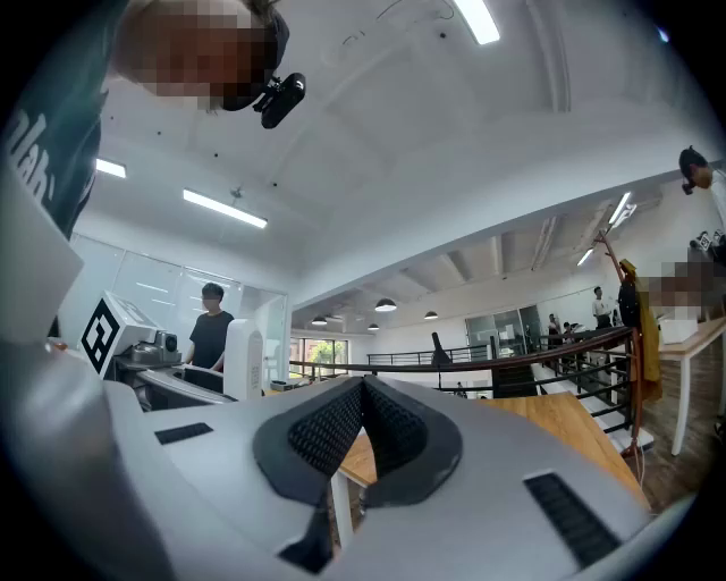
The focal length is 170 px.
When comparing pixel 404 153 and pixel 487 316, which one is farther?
pixel 487 316

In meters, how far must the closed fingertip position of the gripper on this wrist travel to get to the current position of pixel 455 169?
2.465

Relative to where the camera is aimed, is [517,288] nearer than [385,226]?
No

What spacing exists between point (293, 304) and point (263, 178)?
8.009 feet

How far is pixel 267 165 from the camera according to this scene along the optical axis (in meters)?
2.066

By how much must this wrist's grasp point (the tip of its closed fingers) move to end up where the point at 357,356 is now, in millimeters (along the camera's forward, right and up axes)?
(7621, -274, -3065)

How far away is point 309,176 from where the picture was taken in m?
2.398

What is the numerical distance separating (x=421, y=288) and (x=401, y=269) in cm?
456.8

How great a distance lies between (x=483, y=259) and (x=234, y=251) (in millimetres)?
6660

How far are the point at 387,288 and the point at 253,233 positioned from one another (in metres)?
4.623

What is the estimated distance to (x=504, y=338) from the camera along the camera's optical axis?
5403 millimetres

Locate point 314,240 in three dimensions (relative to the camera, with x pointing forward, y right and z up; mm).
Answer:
(3601, -1075, 1103)

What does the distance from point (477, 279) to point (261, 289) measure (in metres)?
6.927

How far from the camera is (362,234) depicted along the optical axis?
2.543 metres

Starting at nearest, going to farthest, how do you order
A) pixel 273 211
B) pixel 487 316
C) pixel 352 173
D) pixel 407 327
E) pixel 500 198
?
1. pixel 500 198
2. pixel 352 173
3. pixel 273 211
4. pixel 487 316
5. pixel 407 327

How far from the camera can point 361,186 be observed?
2655 mm

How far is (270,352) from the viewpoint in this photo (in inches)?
125.29

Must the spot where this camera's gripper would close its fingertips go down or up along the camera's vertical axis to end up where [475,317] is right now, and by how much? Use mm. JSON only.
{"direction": "down", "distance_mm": 980}

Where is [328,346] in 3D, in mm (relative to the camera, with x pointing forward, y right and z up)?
(7448, -1600, -2544)

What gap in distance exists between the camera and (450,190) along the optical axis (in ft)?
5.536

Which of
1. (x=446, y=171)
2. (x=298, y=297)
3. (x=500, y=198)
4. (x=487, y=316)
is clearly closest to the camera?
(x=500, y=198)

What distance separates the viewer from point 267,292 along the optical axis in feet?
10.626

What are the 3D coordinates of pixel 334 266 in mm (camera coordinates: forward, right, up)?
(2852, -503, 409)

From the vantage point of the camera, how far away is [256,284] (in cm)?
307.6

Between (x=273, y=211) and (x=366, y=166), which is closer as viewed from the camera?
(x=366, y=166)

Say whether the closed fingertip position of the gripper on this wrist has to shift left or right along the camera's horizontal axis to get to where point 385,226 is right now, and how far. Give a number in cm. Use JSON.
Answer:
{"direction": "right", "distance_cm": 29.7}

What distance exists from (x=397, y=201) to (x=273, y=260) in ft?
9.168
